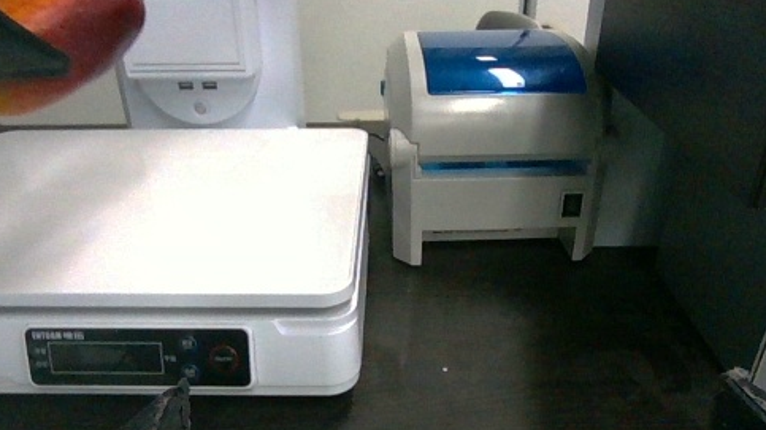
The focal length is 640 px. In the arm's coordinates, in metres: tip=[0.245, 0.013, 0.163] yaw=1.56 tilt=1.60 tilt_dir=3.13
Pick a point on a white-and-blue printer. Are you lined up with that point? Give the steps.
White-and-blue printer: pixel (494, 110)
Going straight down, the gripper lands: below the image
Error right in the image ≈ 0.070 m
Error up in the image ≈ 0.407 m
Image right, in the arm's axes = (cos(yaw), sin(yaw)) = (cos(1.56), sin(1.56)) = (0.011, 1.000)
Image up, in the arm's axes = (-sin(yaw), cos(yaw)) = (-1.000, 0.011)
Move = error right * image right + error up * image up = 0.070 * (0.011, 1.000) + 0.407 * (-1.000, 0.011) = (-0.406, 0.074) m
Goal = tip + move = (0.245, 0.013) + (-0.406, 0.074) = (-0.161, 0.087) m
Distance to move = sqrt((-0.406)^2 + 0.074^2) = 0.413 m
Lined up (within 0.02 m)? 0.413 >= 0.02, so no
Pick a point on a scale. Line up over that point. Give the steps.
Scale: pixel (64, 261)
Going straight down, the gripper lands: below the image
Error right in the image ≈ -0.207 m
Error up in the image ≈ 0.261 m
Image right, in the arm's axes = (cos(yaw), sin(yaw)) = (cos(1.56), sin(1.56)) = (0.011, 1.000)
Image up, in the arm's axes = (-sin(yaw), cos(yaw)) = (-1.000, 0.011)
Move = error right * image right + error up * image up = -0.207 * (0.011, 1.000) + 0.261 * (-1.000, 0.011) = (-0.263, -0.204) m
Goal = tip + move = (0.245, 0.013) + (-0.263, -0.204) = (-0.018, -0.191) m
Distance to move = sqrt((-0.263)^2 + (-0.204)^2) = 0.333 m
Lined up before moving (within 0.02 m)? 0.333 >= 0.02, so no
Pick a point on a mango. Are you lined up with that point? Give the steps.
Mango: pixel (84, 11)
Going straight down, the gripper lands: below the image
Error right in the image ≈ -0.168 m
Error up in the image ≈ 0.274 m
Image right, in the arm's axes = (cos(yaw), sin(yaw)) = (cos(1.56), sin(1.56)) = (0.011, 1.000)
Image up, in the arm's axes = (-sin(yaw), cos(yaw)) = (-1.000, 0.011)
Move = error right * image right + error up * image up = -0.168 * (0.011, 1.000) + 0.274 * (-1.000, 0.011) = (-0.276, -0.165) m
Goal = tip + move = (0.245, 0.013) + (-0.276, -0.165) = (-0.031, -0.152) m
Distance to move = sqrt((-0.276)^2 + (-0.165)^2) = 0.322 m
Lined up (within 0.02 m)? 0.322 >= 0.02, so no
